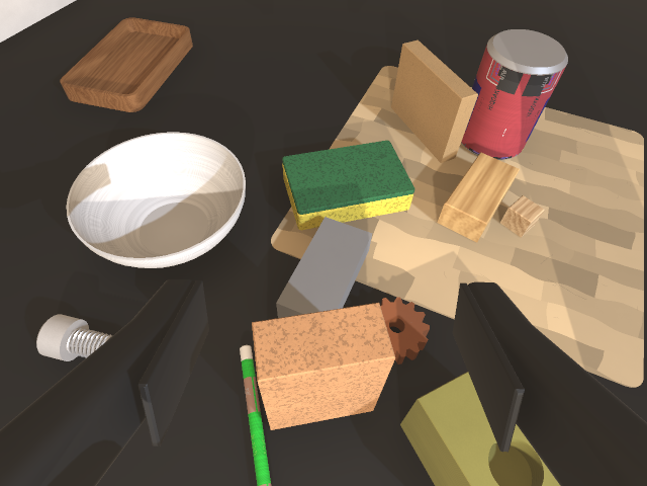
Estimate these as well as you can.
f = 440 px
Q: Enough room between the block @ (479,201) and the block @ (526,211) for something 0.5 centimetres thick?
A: Yes
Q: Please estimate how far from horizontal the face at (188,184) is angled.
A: 40 degrees
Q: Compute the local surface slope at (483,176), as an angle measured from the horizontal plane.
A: 0 degrees
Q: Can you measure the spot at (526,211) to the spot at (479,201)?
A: 4.4 centimetres
